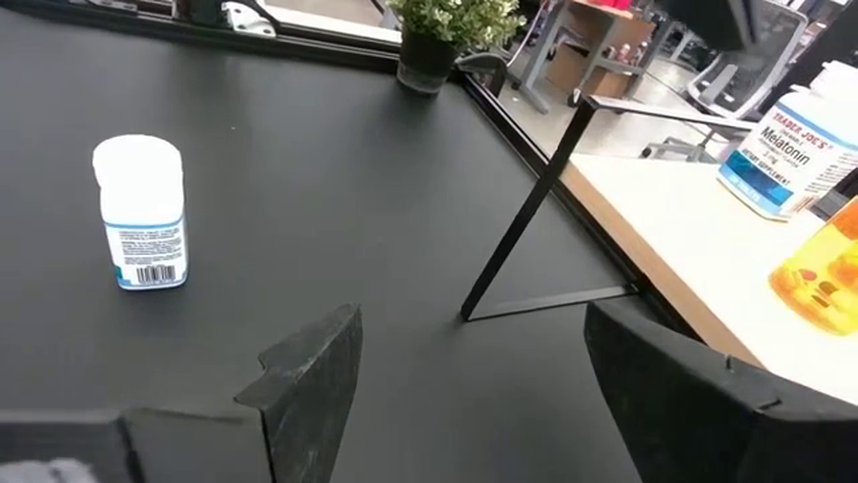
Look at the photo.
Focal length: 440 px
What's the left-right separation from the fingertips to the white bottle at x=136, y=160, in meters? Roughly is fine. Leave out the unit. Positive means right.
-0.17
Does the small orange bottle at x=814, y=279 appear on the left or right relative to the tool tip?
right
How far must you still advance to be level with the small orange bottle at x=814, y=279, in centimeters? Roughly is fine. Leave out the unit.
8
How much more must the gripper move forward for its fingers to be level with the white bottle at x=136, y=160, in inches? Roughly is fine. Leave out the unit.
5
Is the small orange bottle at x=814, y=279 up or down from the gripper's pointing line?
down
